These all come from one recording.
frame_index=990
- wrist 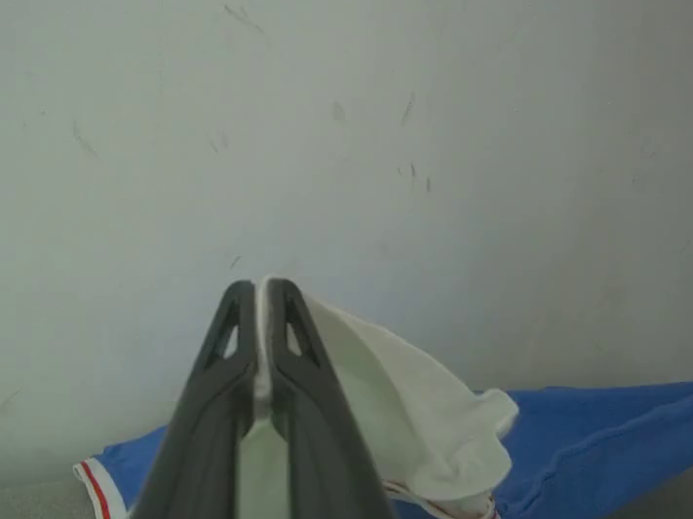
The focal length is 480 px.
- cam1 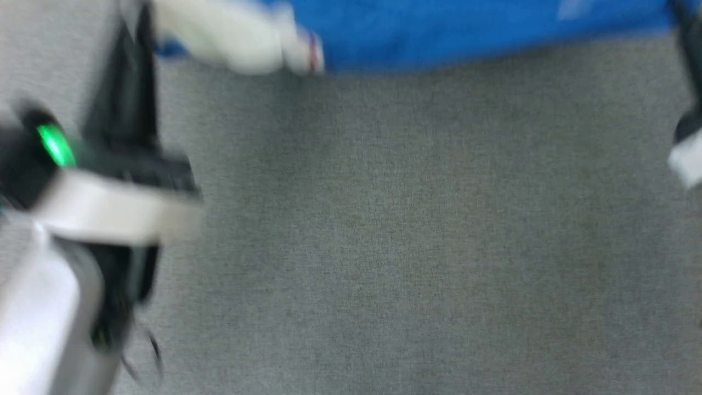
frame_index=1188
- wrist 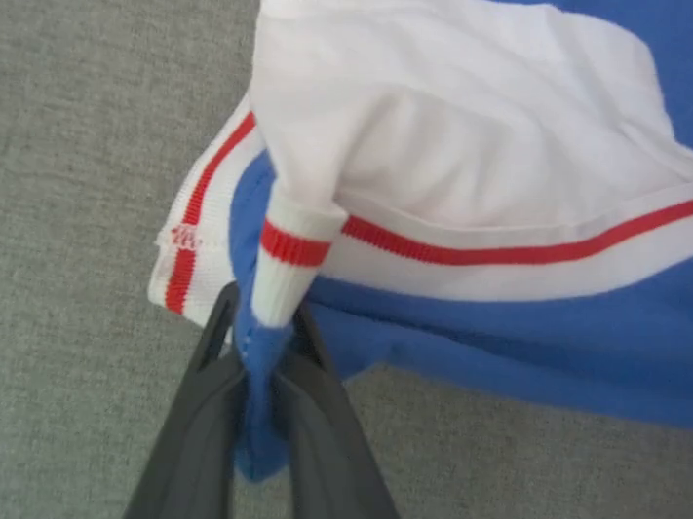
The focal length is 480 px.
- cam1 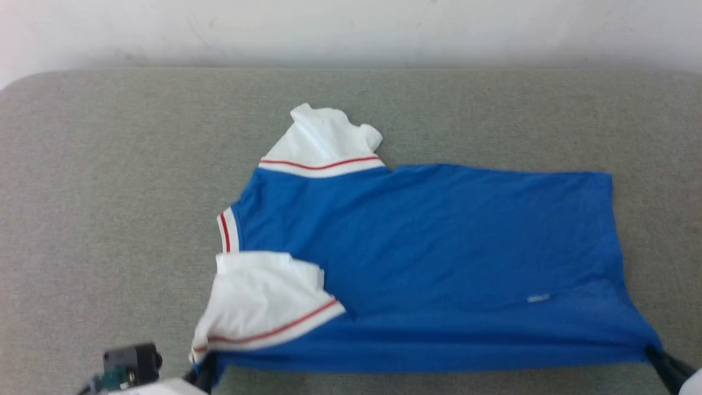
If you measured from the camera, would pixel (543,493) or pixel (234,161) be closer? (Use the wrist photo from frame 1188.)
Pixel (234,161)

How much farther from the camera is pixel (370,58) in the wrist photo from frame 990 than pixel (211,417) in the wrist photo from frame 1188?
323 mm

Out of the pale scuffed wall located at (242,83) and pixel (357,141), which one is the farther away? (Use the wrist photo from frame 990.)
Pixel (357,141)

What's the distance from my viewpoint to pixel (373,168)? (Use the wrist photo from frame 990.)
433 mm

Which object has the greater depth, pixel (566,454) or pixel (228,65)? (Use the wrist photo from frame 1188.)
Pixel (566,454)

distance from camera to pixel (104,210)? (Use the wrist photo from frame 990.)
360 mm

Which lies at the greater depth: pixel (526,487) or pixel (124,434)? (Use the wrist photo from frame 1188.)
Pixel (526,487)

